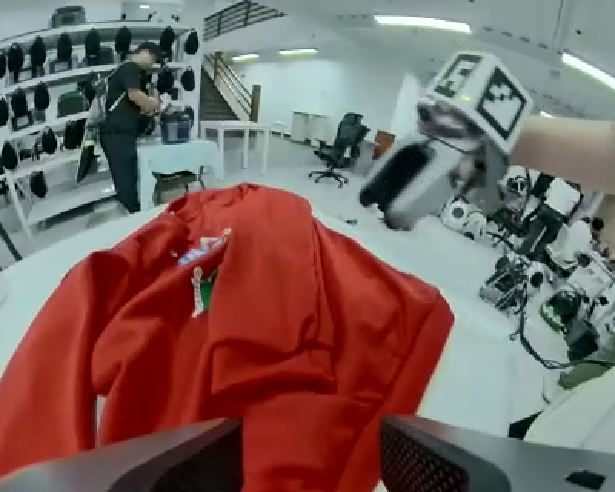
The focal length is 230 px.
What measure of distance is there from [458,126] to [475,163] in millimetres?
38

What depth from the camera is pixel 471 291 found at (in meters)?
1.853

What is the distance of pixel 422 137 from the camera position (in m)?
0.248

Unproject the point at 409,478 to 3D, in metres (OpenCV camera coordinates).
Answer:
(0.046, 0.100, 0.063)

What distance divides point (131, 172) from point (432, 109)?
7.229ft

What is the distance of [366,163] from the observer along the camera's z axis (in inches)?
191.30

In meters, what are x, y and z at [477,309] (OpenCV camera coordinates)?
(1.451, 0.478, 1.637)

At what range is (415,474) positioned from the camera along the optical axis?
6.2cm

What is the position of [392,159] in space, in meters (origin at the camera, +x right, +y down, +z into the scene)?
(0.100, -0.107, 0.270)

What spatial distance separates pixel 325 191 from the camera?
3.390 metres

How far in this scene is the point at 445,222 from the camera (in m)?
3.275

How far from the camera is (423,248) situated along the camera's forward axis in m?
2.392

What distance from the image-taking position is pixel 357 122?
129.61 inches

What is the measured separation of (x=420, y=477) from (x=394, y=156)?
11.73 inches

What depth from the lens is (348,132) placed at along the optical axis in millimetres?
3364
